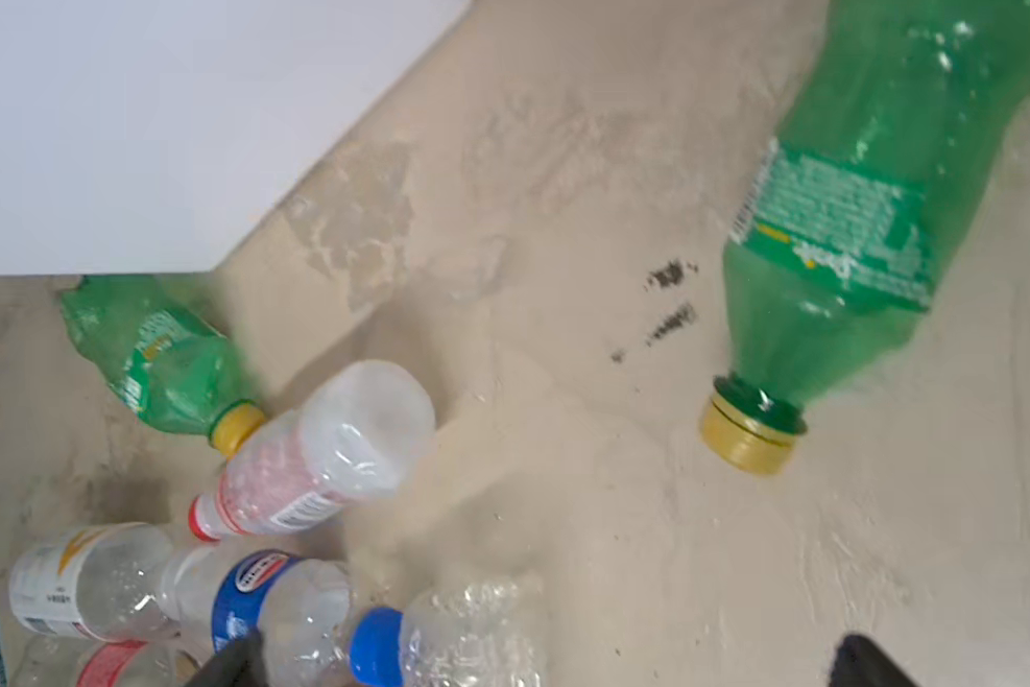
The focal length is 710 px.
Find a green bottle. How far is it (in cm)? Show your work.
Position in the image: (947, 18)
Edges: (770, 145), (968, 229)
Size in pixels = √((968 − 770)² + (229 − 145)²) = 215 px
Actual size ≈ 5.7 cm
Depth = focal length × actual size ÷ size in pixels = 710 × 5.7 ÷ 215 = 18.8 cm
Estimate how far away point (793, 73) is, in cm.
25.7
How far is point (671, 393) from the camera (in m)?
0.28
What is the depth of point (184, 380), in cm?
40.3
